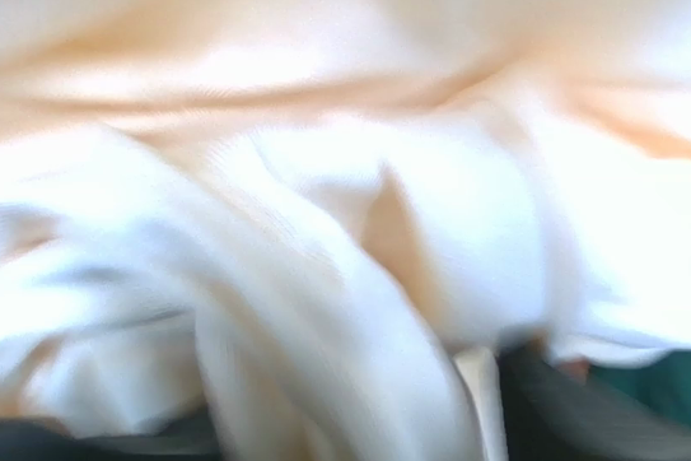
Laterally, the t-shirt @ x=353, y=364 lies away from the gripper tips by 1.1 cm left.
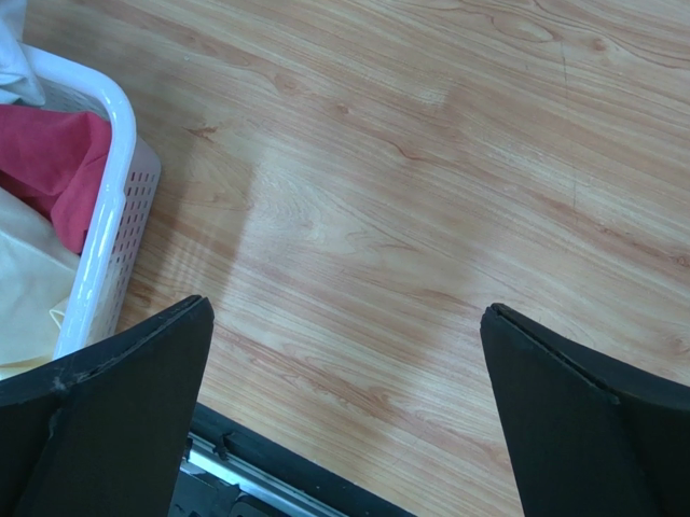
Laterally, the basket @ x=119, y=221 lies away from the gripper tips by 13.3 cm left.
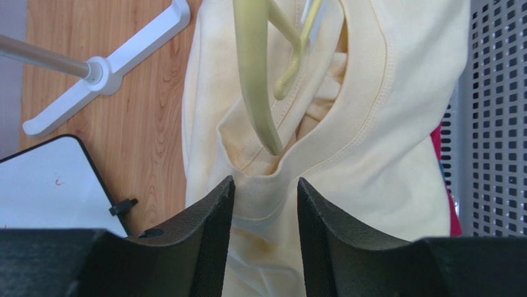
Laterally, the t-shirt @ x=383, y=124 lies away from the gripper tips by 7.4 cm right.
